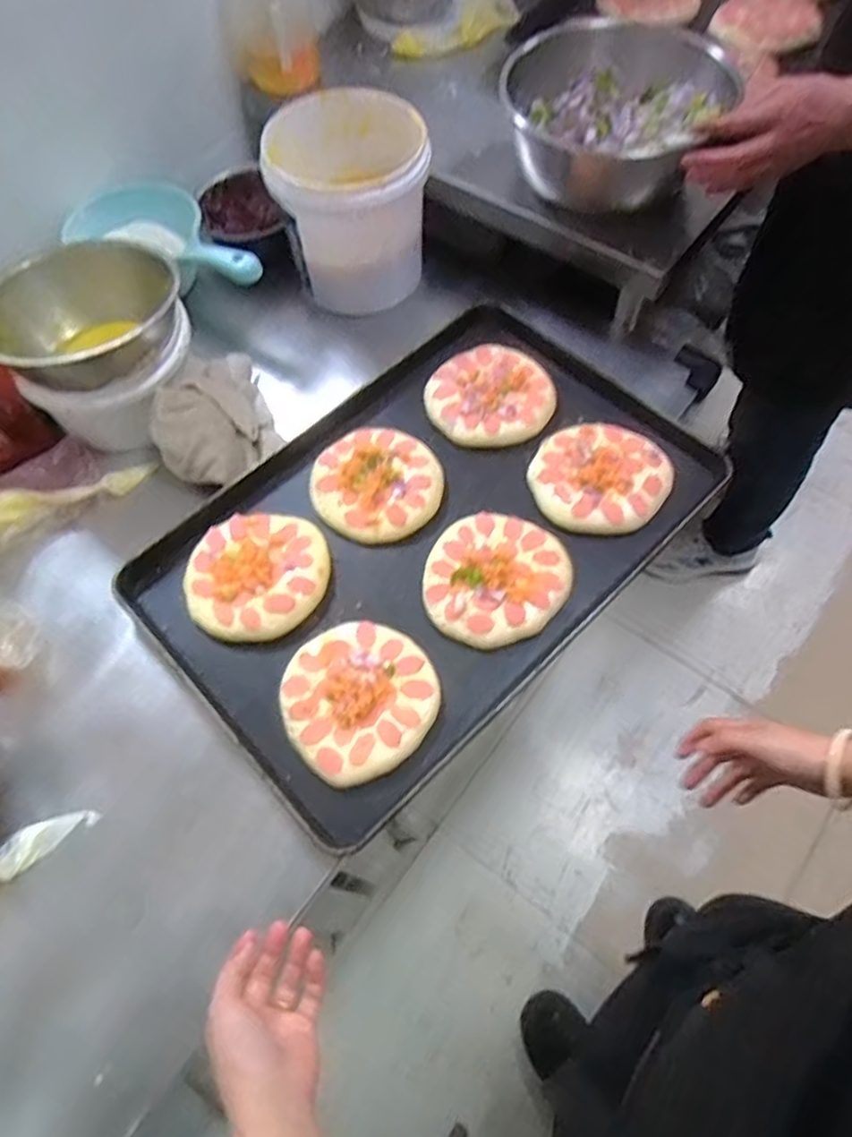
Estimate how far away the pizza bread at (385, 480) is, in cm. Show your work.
Edges: (309, 486), (445, 486)
Real size ≈ 15.6 cm
Apparent size = 445 − 309 = 136 px
Focal length ≈ 680 px
Depth = focal length × real size / apparent size = 680 × 15.6 / 136 = 78.0 cm
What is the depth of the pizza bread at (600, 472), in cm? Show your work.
Edges: (526, 479), (674, 479)
Real size ≈ 16.7 cm
Apparent size = 674 − 526 = 148 px
Depth = focal length × real size / apparent size = 680 × 16.7 / 148 = 76.7 cm
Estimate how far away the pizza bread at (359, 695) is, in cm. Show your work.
Edges: (357, 621), (357, 786)
Real size ≈ 16.3 cm
Apparent size = 786 − 621 = 165 px
Depth = focal length × real size / apparent size = 680 × 16.3 / 165 = 67.2 cm
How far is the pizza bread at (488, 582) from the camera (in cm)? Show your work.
Edges: (421, 583), (573, 583)
Real size ≈ 16.1 cm
Apparent size = 573 − 421 = 152 px
Depth = focal length × real size / apparent size = 680 × 16.1 / 152 = 72.0 cm
